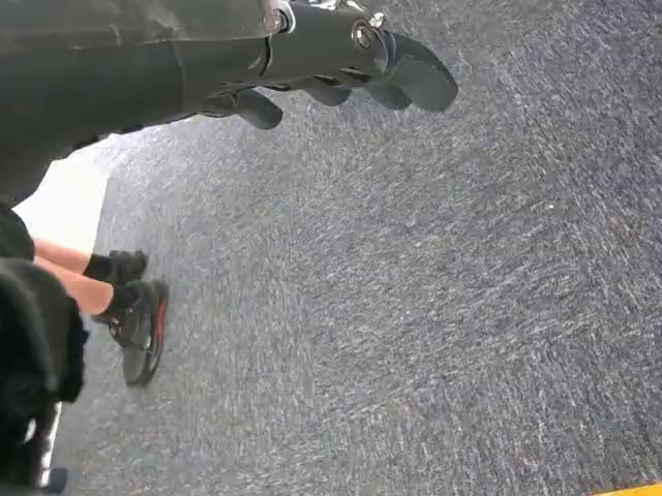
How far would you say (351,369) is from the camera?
0.649 meters

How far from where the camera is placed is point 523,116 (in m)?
0.593

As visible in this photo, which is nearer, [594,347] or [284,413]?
[594,347]

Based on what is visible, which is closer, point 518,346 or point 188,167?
point 518,346

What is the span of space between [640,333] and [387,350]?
305 millimetres

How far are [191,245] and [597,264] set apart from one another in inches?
34.71

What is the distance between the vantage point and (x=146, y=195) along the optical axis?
54.58 inches

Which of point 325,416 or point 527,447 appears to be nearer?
point 527,447

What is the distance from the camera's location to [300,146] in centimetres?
91.6

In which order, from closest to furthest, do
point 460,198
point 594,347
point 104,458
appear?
point 594,347
point 460,198
point 104,458

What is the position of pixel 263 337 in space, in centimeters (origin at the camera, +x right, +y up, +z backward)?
(-12.2, -16.2, -80.5)

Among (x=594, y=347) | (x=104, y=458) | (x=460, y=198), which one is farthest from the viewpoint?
(x=104, y=458)

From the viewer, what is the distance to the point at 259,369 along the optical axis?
78.6cm

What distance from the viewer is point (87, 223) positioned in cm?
150.9

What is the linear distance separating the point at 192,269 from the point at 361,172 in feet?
1.640

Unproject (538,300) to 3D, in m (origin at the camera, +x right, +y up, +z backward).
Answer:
(0.235, -0.059, -0.493)

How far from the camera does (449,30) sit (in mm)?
756

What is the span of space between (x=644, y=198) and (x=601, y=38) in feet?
0.805

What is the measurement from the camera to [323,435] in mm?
651

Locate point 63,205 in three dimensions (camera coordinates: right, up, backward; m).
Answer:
(-0.892, 0.144, -1.503)

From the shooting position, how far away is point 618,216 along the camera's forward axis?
18.36 inches

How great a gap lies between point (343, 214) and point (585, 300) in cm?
40.6

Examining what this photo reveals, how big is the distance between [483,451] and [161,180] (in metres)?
1.172
